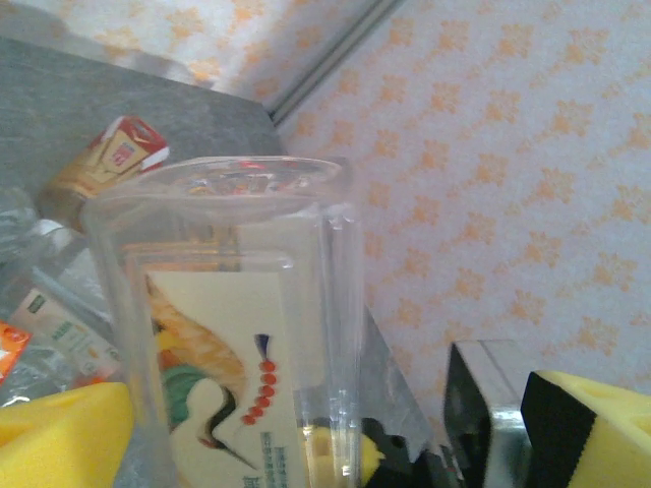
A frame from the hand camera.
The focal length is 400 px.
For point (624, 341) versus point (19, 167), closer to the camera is point (19, 167).
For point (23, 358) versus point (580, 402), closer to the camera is point (580, 402).
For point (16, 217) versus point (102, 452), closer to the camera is point (102, 452).
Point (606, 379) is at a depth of 22.1 inches.
